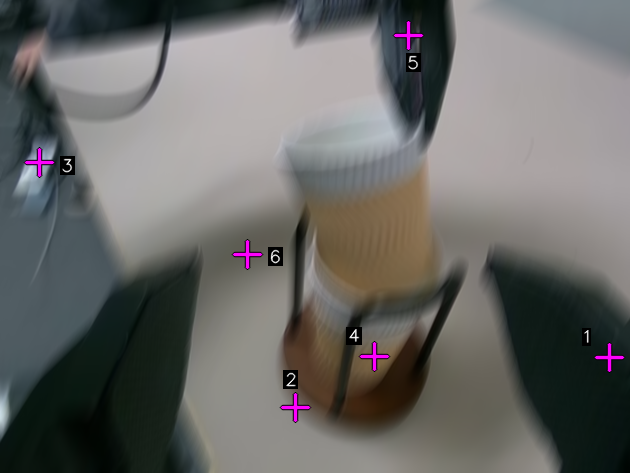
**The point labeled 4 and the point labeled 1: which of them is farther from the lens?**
The point labeled 4

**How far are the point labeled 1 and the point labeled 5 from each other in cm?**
18.0 cm

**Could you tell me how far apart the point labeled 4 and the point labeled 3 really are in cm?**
164.8 cm

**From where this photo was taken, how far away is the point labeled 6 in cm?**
37.5 cm

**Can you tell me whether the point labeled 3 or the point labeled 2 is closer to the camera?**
The point labeled 2

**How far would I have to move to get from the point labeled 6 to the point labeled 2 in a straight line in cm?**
13.5 cm

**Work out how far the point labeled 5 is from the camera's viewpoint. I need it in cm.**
20.7 cm

